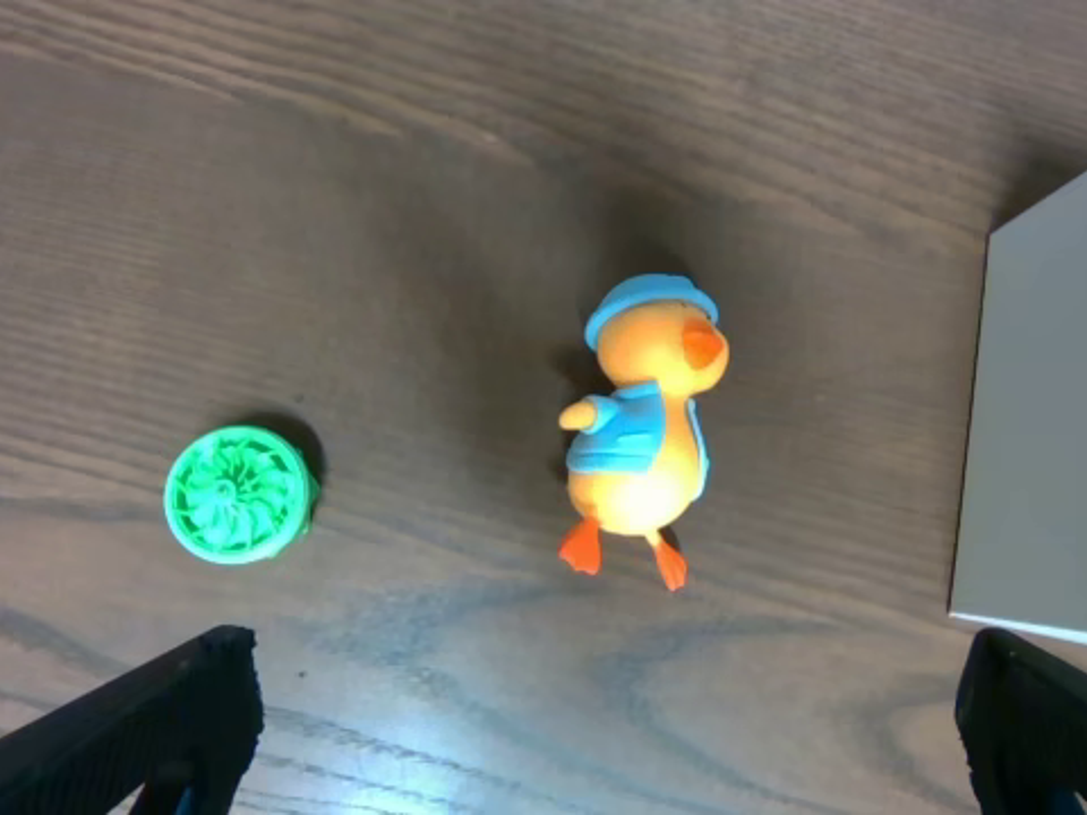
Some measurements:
Question: Please work out how wide the small green disc is.
A. 0.005 meters
B. 0.053 meters
C. 0.024 meters
D. 0.011 meters
Answer: B

Question: Estimate depth: the small green disc.
A. 0.443 meters
B. 0.711 meters
C. 1.141 meters
D. 0.276 meters
Answer: D

